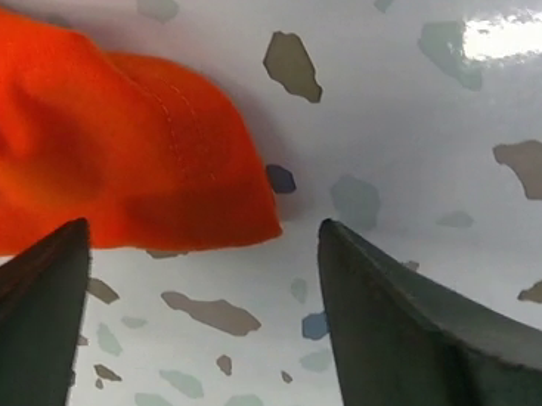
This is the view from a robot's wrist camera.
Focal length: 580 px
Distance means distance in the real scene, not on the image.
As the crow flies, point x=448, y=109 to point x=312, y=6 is 4.1 centimetres.
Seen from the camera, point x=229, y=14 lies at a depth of 13.7 centimetres.
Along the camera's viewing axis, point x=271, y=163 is 15.4 centimetres out.
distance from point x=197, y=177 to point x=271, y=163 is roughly 2.3 centimetres
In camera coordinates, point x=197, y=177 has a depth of 14.1 centimetres.
